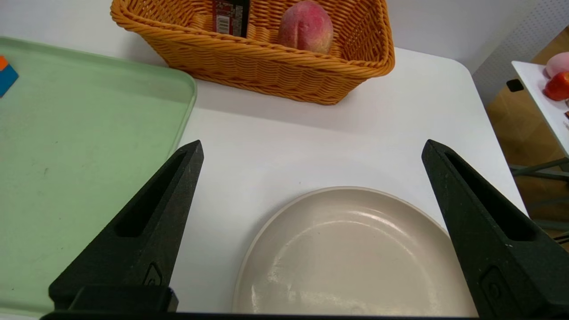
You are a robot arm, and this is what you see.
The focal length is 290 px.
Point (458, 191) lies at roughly 0.098 meters from the camera.
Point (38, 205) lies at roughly 0.249 meters from the camera.
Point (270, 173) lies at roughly 0.310 meters from the camera.
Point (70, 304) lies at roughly 0.063 meters from the camera.
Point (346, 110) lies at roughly 0.386 meters from the camera.
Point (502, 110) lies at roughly 1.612 meters from the camera.
